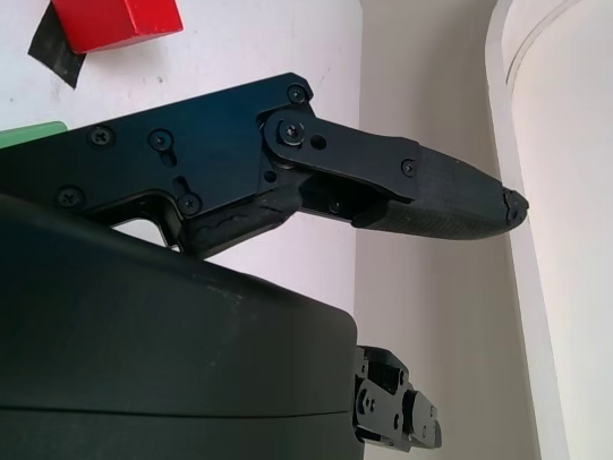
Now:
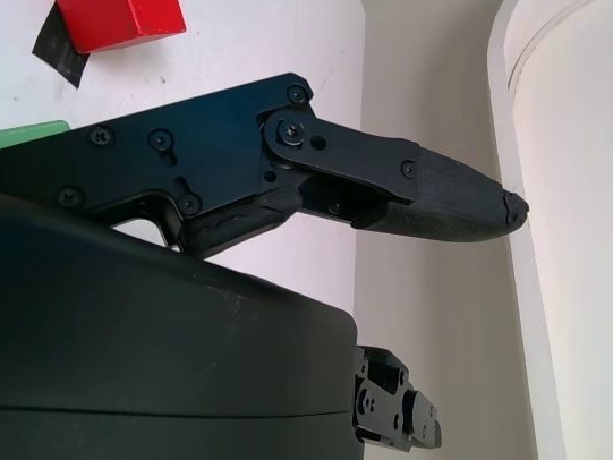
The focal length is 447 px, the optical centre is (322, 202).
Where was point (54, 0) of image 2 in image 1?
[50, 0]
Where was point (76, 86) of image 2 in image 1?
[73, 86]
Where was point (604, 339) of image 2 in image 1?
[605, 334]
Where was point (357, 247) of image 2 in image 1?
[357, 247]
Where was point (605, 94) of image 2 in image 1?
[603, 89]
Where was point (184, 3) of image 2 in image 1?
[180, 2]
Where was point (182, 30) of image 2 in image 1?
[179, 29]
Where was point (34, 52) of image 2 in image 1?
[30, 53]
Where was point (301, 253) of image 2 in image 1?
[301, 251]
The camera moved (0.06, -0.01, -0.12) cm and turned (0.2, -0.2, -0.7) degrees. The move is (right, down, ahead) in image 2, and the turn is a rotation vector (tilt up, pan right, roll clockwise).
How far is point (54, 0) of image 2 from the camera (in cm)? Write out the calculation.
Match in image 1: (50, 0)
Lens distortion: small
Corrected for the turn = (50, 0) rotated by (-0.2, 0.2, 0.7) degrees = (55, -1)
Disparity in x = 55 - 54 = 1 px, too small to triangulate
Estimated depth ≈ 23.8 cm
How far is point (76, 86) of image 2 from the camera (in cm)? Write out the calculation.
Match in image 1: (73, 86)
Lens distortion: small
Corrected for the turn = (73, 86) rotated by (-0.2, 0.2, 0.7) degrees = (77, 85)
Disparity in x = 77 - 76 = 1 px, too small to triangulate
Estimated depth ≈ 24.8 cm
